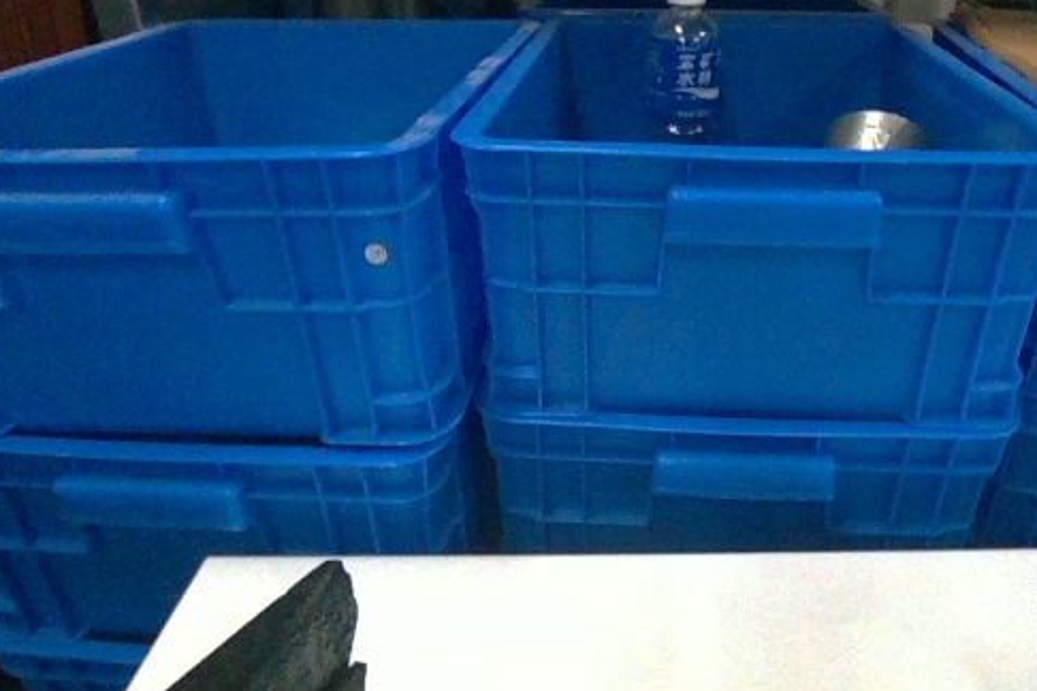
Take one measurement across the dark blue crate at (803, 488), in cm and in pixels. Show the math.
Real span ≈ 29.2 cm
Endpoints: (500, 480), (980, 494)
Span in pixels = √((980 − 500)² + (494 − 480)²) = 480 px
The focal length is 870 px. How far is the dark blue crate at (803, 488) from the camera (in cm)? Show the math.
Distance = focal length × real span / span in pixels = 870 × 29.2 / 480 = 52.9 cm
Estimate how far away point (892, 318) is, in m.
0.462
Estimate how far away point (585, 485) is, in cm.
52.4
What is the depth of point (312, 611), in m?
0.089
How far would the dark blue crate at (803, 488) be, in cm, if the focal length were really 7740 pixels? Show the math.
Distance = focal length × real span / span in pixels = 7740 × 29.2 / 480 = 470.9 cm
